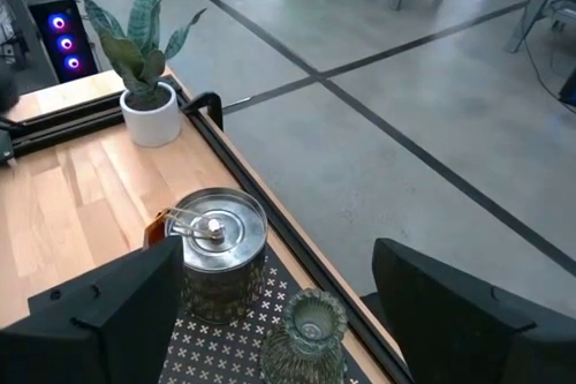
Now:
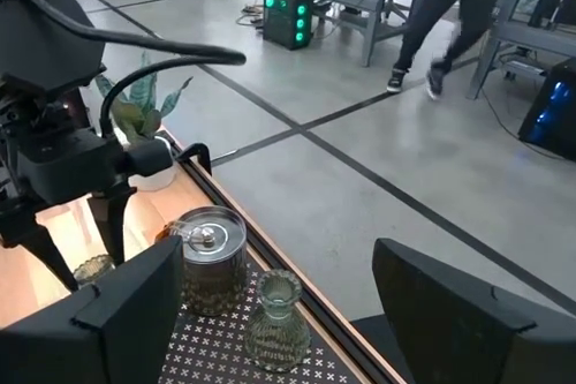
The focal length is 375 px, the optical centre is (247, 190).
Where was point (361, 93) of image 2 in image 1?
[388, 41]
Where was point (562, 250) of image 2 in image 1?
out of view
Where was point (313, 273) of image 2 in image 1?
[324, 237]
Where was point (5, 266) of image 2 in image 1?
out of view
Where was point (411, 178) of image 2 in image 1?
[436, 137]
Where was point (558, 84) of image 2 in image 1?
out of view
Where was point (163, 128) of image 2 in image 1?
[168, 72]
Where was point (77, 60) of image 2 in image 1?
moved
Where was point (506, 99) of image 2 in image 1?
[550, 54]
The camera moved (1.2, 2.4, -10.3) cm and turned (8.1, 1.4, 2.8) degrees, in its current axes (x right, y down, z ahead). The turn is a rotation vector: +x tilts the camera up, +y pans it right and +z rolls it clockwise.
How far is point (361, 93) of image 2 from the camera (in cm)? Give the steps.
Same point in image 1: (388, 41)
Lens distortion: small
With the camera's turn undone = (388, 41) rotated by (-8.1, -1.4, -2.8) degrees = (366, 94)
Shift in x = 366 - 361 = 5 px, too small to triangulate
Estimated depth ≈ 290.2 cm
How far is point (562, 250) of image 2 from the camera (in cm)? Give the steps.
Same point in image 1: out of view, so can't triangulate
Estimated depth ≈ 168.8 cm
